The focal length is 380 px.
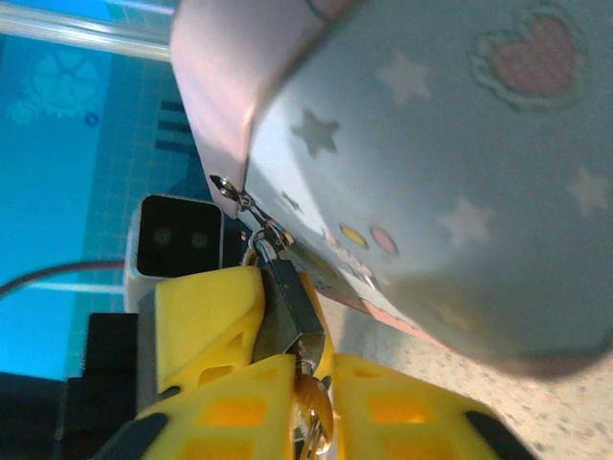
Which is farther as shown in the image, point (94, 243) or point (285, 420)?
point (94, 243)

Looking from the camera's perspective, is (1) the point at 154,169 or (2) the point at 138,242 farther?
(1) the point at 154,169

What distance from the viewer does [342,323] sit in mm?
410

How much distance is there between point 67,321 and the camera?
0.680 m

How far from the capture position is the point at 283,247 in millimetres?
116

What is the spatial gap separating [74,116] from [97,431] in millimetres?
772

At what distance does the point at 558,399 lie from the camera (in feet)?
0.457

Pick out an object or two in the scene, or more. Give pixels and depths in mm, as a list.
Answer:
- padlock [288,302]: 95 mm
- brownish key [315,407]: 95 mm

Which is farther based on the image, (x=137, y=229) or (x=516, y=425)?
(x=137, y=229)

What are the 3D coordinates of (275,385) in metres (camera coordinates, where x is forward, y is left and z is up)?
(0.073, 0.006, -0.030)

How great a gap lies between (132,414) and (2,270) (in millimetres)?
717

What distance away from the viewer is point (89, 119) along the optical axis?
0.737 meters

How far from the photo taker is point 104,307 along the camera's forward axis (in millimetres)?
696

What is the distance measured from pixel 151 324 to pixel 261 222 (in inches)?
1.82

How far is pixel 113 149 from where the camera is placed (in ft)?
2.424

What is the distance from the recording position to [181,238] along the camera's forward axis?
190mm

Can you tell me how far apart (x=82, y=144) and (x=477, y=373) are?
2.607 feet

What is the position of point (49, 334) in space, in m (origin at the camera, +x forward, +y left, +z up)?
(0.671, 0.468, -0.183)
